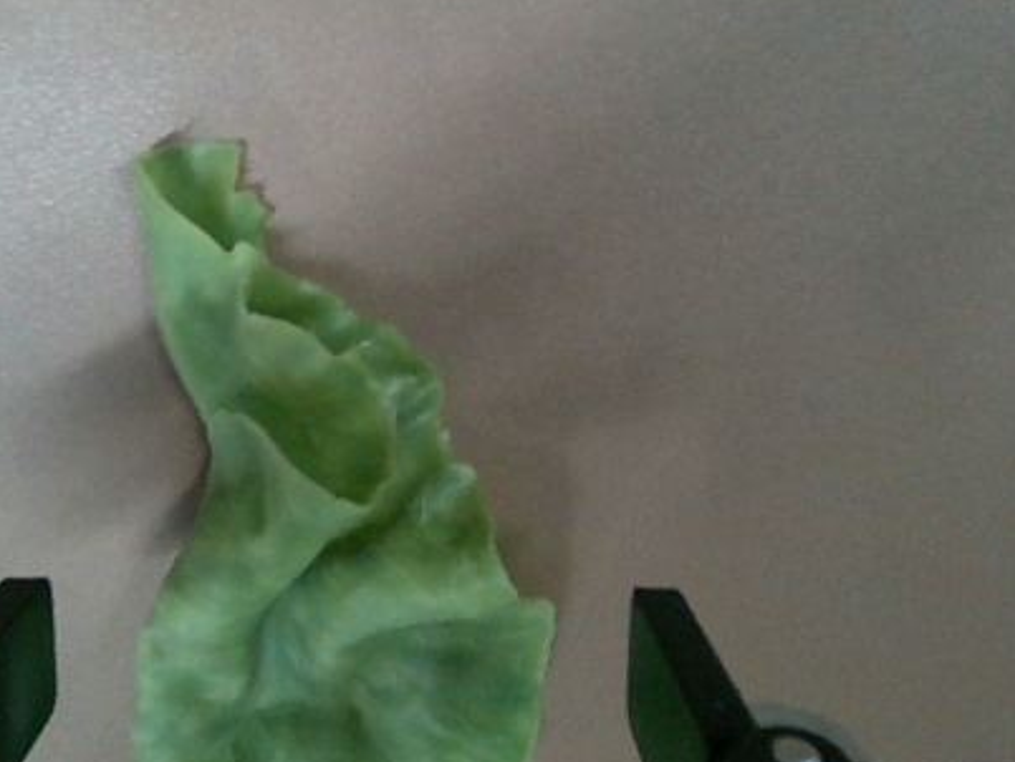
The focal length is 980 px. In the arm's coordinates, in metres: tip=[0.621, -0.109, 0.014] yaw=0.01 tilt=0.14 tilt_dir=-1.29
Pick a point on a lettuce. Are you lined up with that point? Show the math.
Lettuce: at (332, 596)
Going straight down, the gripper lands at: (343, 622)
Gap right in the picture ≈ -0.002 m
Gap up in the picture ≈ 0.004 m
Picture right, in the arm's axes = (cos(yaw), sin(yaw)) = (cos(0.01), sin(0.01)) = (1.000, 0.010)
Picture up, in the arm's axes = (-sin(yaw), cos(yaw)) = (-0.010, 1.000)
Move = gap right · picture right + gap up · picture up = -0.002 · (1.000, 0.010) + 0.004 · (-0.010, 1.000) = (-0.002, 0.004) m
Goal = tip + move = (0.621, -0.109) + (-0.002, 0.004) = (0.619, -0.105) m
Distance to move = √((-0.002)² + 0.004²) = 0.004 m
Lined up (within 0.02 m)? 0.004 < 0.02, so yes
